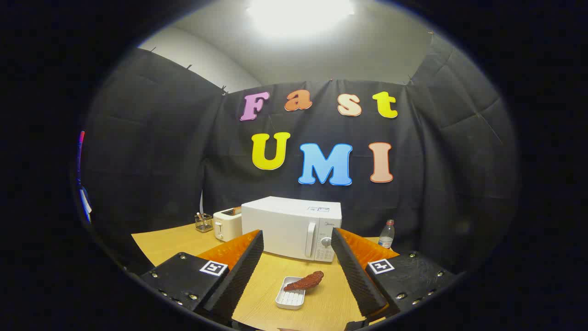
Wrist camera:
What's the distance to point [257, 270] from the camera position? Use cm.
40.6
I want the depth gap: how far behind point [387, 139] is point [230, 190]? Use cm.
19.3
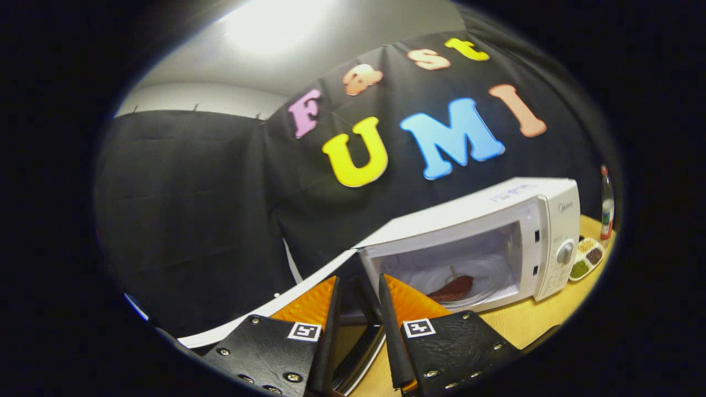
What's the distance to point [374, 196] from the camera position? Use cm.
73.0
